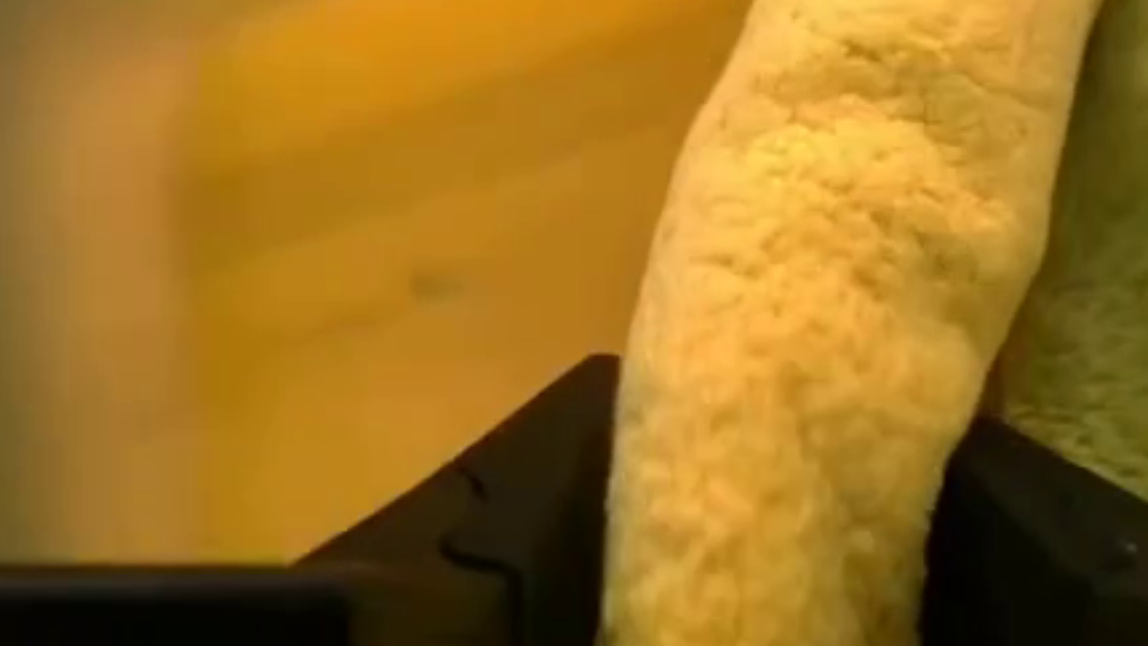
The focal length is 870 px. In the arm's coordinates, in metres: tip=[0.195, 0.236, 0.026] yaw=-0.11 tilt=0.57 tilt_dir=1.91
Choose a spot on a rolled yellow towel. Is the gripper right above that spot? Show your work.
Rolled yellow towel: at (869, 270)
Going straight down, the gripper lands at: (754, 401)
Gap right in the image ≈ 0.017 m
Gap up in the image ≈ 0.012 m
Image right, in the arm's axes = (cos(yaw), sin(yaw)) = (cos(-0.11), sin(-0.11)) = (0.994, -0.110)
Image up, in the arm's axes = (-sin(yaw), cos(yaw)) = (0.110, 0.994)
Move = gap right × image right + gap up × image up = 0.017 × (0.994, -0.110) + 0.012 × (0.110, 0.994) = (0.018, 0.010) m
Target = tip + move = (0.195, 0.236) + (0.018, 0.010) = (0.213, 0.246) m
Distance to move = √(0.018² + 0.010²) = 0.021 m
Lined up (within 0.02 m)? 0.021 ≥ 0.02, so no
